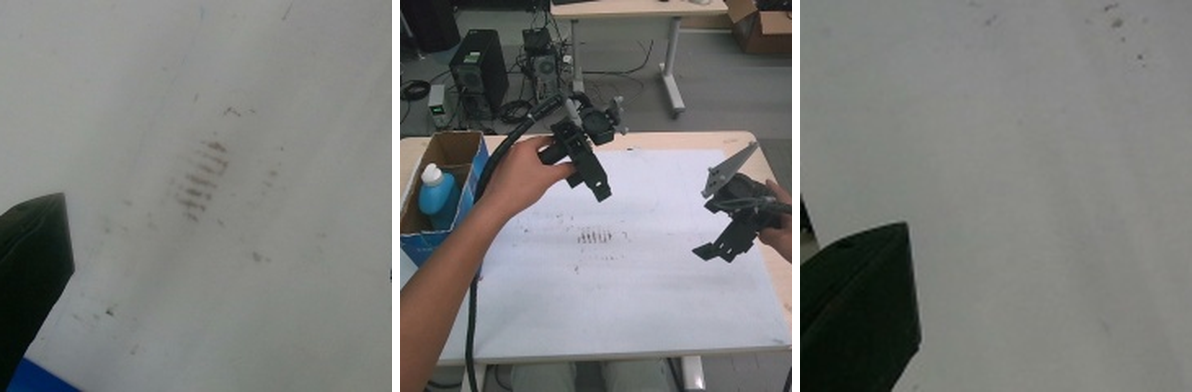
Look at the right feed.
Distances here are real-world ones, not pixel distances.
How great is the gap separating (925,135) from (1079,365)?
5.50 inches

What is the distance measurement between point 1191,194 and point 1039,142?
82 mm

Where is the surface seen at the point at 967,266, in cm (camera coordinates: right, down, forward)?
(-1.3, 3.5, 27.3)

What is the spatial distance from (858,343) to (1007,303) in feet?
0.622

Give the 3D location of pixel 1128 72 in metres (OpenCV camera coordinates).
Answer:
(0.070, -0.065, 0.277)

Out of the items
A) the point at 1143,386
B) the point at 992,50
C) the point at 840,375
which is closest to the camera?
the point at 840,375

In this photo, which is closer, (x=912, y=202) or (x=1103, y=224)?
(x=1103, y=224)

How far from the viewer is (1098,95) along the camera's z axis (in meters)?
0.278

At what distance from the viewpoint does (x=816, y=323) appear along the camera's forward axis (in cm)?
7.3

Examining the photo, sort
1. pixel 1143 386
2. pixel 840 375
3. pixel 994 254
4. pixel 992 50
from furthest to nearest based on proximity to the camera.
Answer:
pixel 992 50, pixel 994 254, pixel 1143 386, pixel 840 375

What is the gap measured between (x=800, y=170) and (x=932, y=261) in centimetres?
8.3

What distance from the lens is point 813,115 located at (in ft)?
1.000

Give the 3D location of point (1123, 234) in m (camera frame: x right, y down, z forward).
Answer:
(0.063, 0.019, 0.261)

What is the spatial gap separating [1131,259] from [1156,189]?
37 mm

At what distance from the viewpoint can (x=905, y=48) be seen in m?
0.303

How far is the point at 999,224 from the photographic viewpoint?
0.274m

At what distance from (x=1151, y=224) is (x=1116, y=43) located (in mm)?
99

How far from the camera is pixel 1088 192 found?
26.8 cm

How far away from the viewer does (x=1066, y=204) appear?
27.0cm

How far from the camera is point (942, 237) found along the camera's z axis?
0.914 feet

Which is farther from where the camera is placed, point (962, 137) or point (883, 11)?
point (883, 11)

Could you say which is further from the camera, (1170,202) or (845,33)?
(845,33)

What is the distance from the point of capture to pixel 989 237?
27.4 cm
